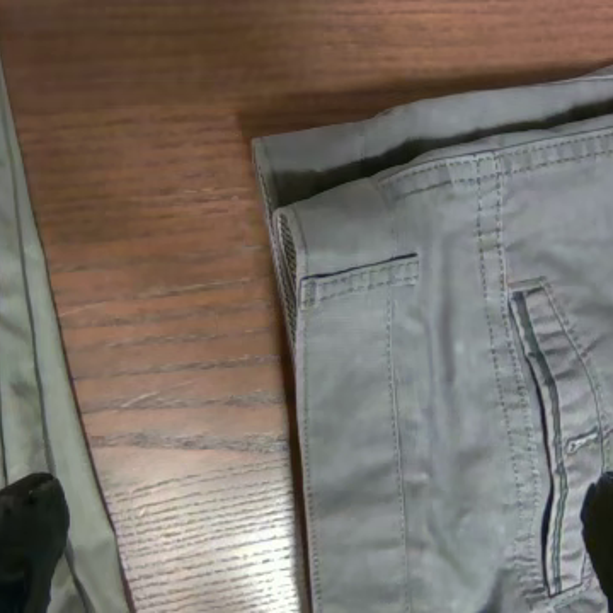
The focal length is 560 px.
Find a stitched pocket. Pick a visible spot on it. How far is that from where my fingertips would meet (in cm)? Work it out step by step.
Where the fingertips would meet: pixel (323, 503), depth ≈ 9.5 cm
Stitched pocket: pixel (559, 377), depth ≈ 22.3 cm
Forward = object depth - fingertip depth = 22.3 - 9.5 = 12.8 cm
Right of the fingertips ≈ 9.4 cm
Down from the fingertips ≈ -0.6 cm
Distance = sqrt(forward^2 + right^2 + down^2) = sqrt(12.8^2 + 9.4^2 + (-0.6)^2) = 15.9 cm
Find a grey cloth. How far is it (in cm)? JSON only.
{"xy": [571, 247], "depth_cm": 22.5}
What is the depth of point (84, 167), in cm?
20.1
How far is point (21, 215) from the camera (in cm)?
19.2
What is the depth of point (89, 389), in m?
0.207
